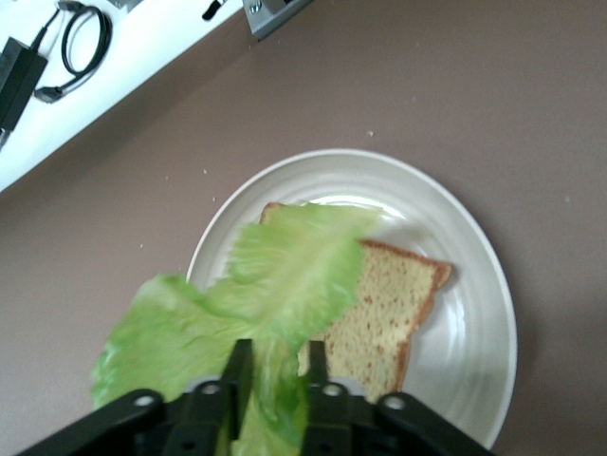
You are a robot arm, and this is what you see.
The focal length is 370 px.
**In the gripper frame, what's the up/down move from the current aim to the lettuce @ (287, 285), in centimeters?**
up 3.5 centimetres

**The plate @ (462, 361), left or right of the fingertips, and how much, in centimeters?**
right 9.0 centimetres

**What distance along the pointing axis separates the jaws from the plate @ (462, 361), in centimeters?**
about 1.9 centimetres

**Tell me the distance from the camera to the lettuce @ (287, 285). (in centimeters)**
about 16.4 centimetres

